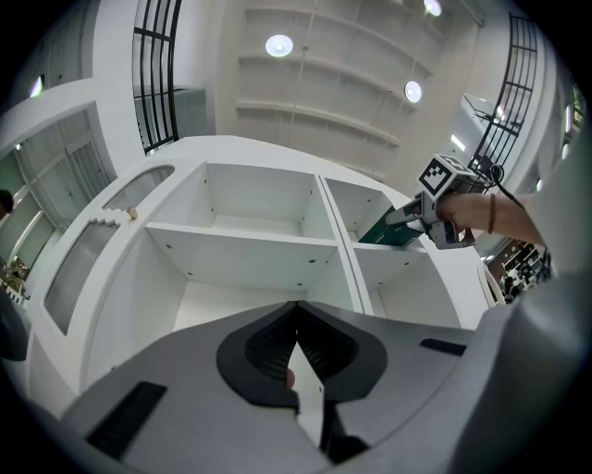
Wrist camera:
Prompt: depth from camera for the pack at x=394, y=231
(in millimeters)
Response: 278

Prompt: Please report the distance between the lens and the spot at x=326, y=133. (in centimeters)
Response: 371.6

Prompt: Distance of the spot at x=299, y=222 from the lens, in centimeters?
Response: 62.7

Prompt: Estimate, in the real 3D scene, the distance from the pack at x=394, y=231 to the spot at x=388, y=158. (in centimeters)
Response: 577.1

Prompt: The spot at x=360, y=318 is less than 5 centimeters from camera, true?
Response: No.

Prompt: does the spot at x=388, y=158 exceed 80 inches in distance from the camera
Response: Yes.

